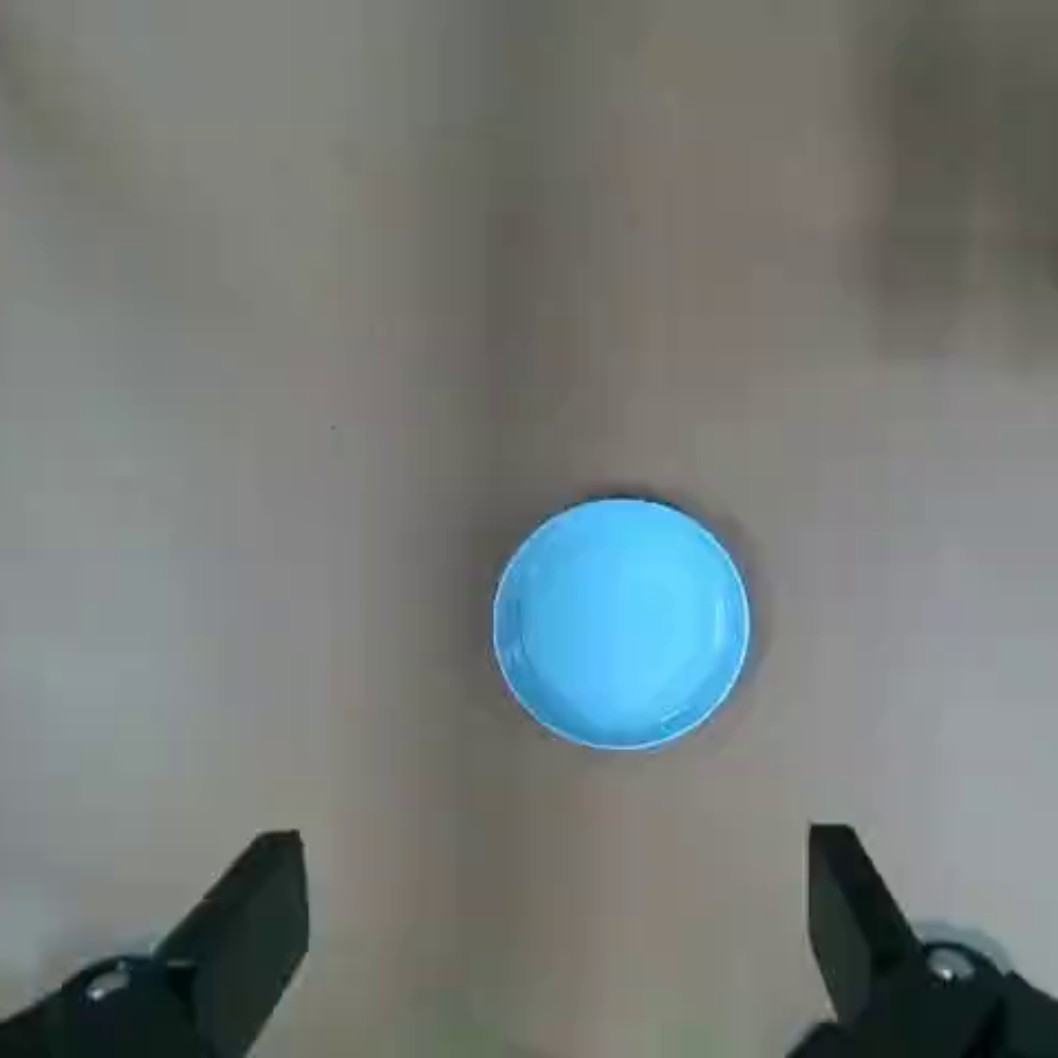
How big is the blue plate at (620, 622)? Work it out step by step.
Physical span ≈ 20.0 cm
Edge pixels: (494, 623), (748, 623)
Span in the image = 748 - 494 = 254 px
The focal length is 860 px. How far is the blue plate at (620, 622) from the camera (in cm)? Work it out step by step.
Depth = focal length × physical span / span in the image = 860 × 20.0 / 254 = 67.7 cm
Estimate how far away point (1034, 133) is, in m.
0.64
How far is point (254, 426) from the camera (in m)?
0.67
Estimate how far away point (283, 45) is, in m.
0.63
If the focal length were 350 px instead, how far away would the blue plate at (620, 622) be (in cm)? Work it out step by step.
Depth = focal length × physical span / span in the image = 350 × 20.0 / 254 = 27.6 cm
